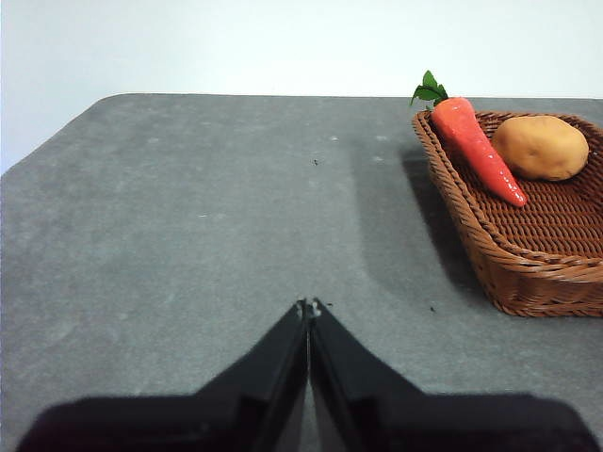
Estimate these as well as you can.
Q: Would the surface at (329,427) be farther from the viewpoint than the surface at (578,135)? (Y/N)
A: N
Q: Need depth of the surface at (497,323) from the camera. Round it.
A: Looks like 29 centimeters.
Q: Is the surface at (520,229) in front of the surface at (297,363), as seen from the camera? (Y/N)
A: N
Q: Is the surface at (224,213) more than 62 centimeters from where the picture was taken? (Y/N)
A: N
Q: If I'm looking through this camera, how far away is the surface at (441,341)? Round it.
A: Around 27 centimeters.
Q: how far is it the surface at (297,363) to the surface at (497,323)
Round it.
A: About 23 centimeters.
